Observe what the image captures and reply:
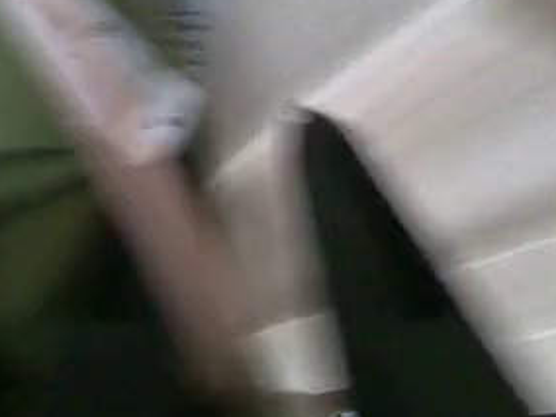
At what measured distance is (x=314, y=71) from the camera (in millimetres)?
401

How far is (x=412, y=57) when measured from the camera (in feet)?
1.273

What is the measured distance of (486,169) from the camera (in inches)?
18.56

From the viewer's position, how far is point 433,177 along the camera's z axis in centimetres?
48.4

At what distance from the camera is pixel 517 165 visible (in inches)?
18.22

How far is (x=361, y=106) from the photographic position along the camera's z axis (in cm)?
42.6
